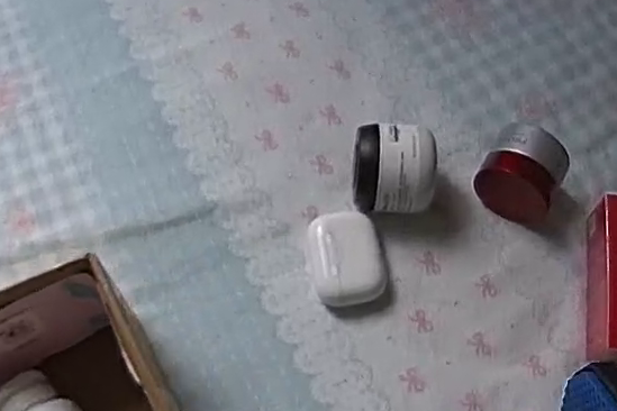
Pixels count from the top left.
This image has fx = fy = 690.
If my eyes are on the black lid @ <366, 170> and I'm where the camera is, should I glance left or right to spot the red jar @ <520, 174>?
Right
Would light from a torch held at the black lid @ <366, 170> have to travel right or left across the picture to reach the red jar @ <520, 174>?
Right
